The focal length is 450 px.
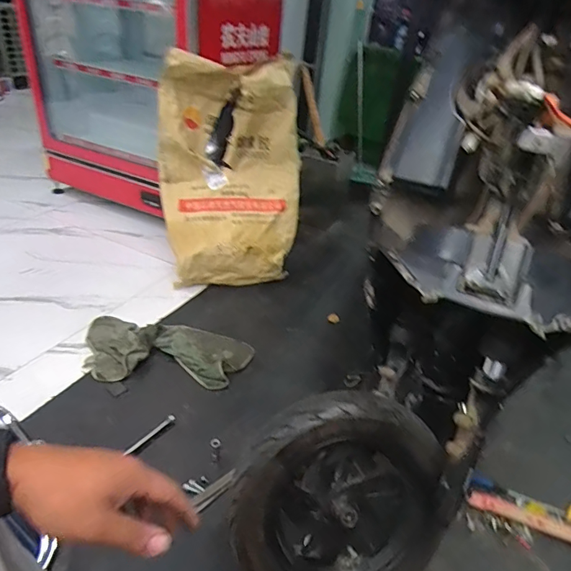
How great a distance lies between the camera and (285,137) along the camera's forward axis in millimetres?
1699

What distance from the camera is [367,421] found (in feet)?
2.364

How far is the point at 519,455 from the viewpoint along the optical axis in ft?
3.626

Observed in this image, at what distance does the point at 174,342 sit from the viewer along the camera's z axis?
4.163 feet

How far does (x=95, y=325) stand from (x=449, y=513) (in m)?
1.057

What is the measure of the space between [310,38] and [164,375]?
79.42 inches

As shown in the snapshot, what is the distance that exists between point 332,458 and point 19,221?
1651 millimetres

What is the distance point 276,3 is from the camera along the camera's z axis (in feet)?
6.049

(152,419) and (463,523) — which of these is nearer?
(463,523)

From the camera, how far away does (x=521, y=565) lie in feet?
2.854

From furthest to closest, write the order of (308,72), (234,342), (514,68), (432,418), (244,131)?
(308,72), (244,131), (234,342), (432,418), (514,68)

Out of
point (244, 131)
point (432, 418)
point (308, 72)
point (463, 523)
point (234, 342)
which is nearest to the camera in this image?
point (463, 523)

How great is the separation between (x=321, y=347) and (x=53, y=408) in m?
0.744

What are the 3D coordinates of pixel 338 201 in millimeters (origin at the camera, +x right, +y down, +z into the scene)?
(243, -385, 2037)

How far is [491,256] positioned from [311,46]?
2.156 m

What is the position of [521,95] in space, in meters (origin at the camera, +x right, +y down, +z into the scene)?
(0.312, -0.250, 0.587)

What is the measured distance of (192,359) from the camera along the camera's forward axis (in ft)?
4.075

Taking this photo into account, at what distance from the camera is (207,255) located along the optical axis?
1520 mm

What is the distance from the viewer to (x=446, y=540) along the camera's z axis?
37.29 inches

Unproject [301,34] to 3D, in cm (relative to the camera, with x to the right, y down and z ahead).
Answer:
(9.4, -143.6, 254.6)

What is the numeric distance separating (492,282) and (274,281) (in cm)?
106.9

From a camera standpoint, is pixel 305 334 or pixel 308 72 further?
pixel 308 72
